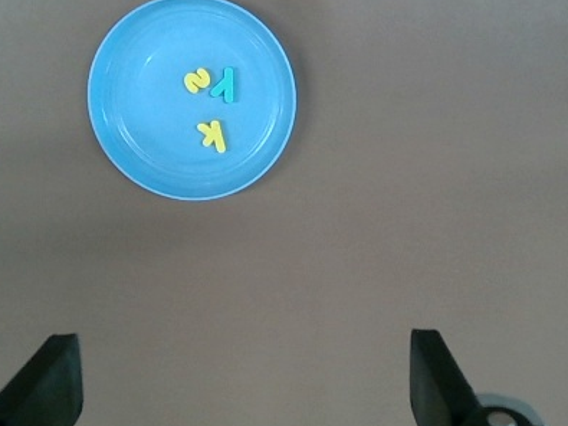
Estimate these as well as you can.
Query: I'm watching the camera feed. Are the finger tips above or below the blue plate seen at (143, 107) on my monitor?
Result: below
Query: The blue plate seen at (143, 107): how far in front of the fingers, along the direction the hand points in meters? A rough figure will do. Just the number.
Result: 0.39
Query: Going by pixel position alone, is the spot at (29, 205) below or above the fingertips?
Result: above
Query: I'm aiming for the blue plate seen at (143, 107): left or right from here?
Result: left
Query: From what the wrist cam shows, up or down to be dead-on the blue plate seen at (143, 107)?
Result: up
